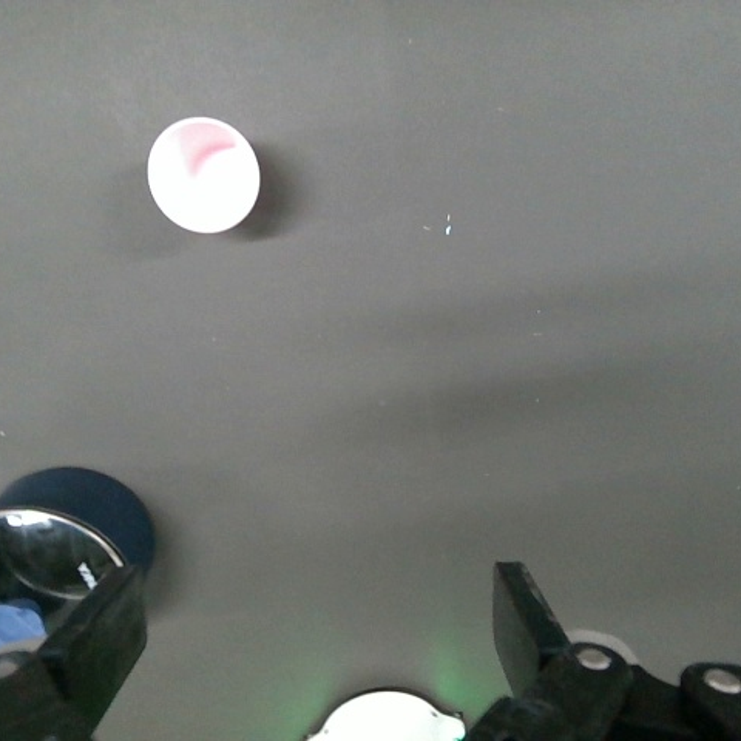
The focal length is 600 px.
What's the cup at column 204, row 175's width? Just about 7.7 cm.
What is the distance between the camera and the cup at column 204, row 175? I'd estimate 48.8 cm.
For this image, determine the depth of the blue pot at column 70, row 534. It's 50.0 cm away.
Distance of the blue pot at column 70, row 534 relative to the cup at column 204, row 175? Estimated: 32.0 cm.
